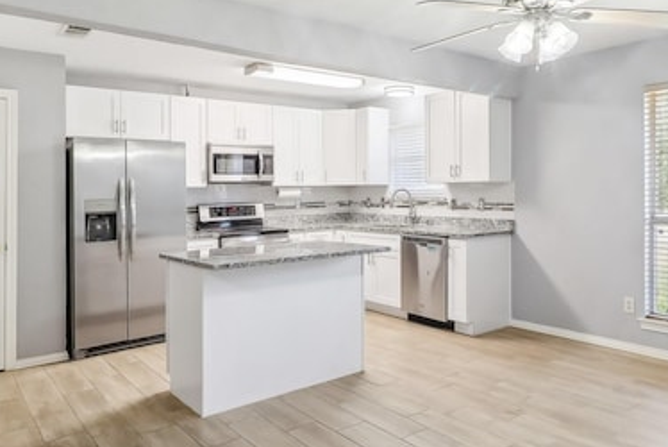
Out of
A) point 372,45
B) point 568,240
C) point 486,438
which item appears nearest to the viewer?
point 486,438

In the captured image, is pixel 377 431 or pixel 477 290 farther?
pixel 477 290

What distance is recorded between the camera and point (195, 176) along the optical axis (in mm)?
5848

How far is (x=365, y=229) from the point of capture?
6.13m

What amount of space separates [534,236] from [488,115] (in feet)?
3.97

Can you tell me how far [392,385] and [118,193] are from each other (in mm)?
2745

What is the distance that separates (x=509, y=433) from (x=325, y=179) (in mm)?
4267

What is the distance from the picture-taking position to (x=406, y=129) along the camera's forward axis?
260 inches

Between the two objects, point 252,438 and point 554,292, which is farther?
point 554,292

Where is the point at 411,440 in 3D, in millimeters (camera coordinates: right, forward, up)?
(421, 2979, -1156)

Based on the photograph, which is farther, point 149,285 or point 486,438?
point 149,285

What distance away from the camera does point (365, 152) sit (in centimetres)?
657

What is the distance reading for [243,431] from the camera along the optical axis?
3184 mm

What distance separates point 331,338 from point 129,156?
7.74 ft

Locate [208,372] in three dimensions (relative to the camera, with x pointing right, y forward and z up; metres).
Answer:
(-0.74, 3.43, -0.89)

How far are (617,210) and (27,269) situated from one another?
4711 millimetres

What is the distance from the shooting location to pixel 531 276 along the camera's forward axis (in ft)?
16.8

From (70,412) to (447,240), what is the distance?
3.20m

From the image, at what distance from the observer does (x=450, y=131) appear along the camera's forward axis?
215 inches

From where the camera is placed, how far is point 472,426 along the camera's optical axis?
3.12 metres

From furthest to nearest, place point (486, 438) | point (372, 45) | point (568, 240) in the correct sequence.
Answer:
point (568, 240)
point (372, 45)
point (486, 438)

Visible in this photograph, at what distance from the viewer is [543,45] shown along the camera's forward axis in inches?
100

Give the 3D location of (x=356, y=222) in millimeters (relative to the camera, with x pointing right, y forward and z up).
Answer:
(312, 7358, 12)
